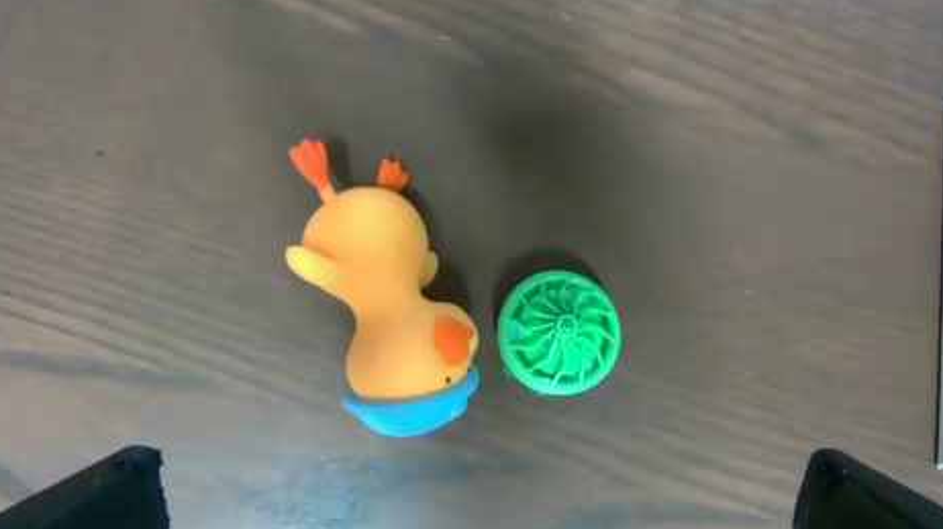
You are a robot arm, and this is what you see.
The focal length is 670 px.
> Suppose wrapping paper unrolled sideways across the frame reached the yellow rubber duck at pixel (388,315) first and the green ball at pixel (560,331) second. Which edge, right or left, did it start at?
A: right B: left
B
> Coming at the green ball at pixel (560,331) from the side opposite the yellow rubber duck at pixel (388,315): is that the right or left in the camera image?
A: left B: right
B
